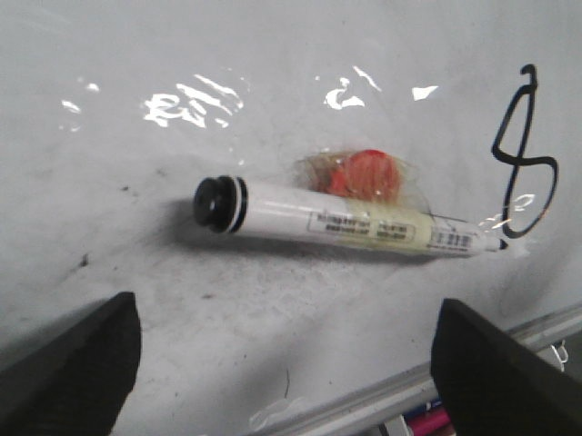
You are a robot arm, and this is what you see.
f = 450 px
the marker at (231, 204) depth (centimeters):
11.2
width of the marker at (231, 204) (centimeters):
1.4
